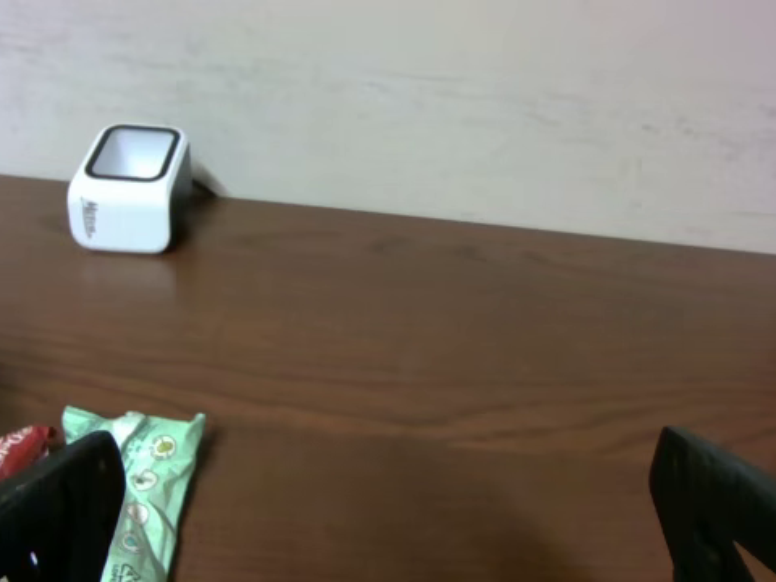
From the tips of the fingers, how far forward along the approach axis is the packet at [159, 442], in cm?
Looks like 13.2 centimetres.
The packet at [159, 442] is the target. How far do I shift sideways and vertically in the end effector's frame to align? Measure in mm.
Go 110 millimetres to the left and 106 millimetres down.
